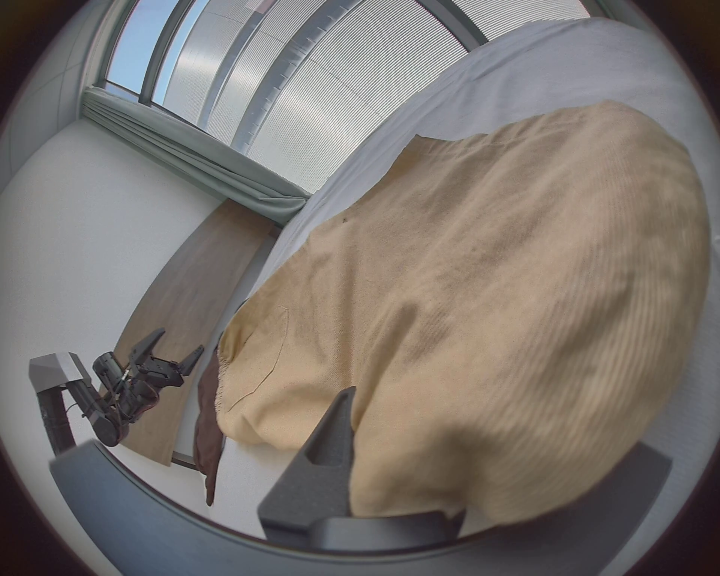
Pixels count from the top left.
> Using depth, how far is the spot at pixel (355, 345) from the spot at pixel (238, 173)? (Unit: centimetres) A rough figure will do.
134 cm
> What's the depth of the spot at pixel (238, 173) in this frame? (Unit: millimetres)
970 mm
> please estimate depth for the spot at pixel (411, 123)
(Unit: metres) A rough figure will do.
0.33 m
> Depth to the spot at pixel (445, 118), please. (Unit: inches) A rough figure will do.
8 in
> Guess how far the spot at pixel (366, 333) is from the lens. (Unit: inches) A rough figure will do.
5 in
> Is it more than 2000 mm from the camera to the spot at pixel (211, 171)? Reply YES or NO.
NO
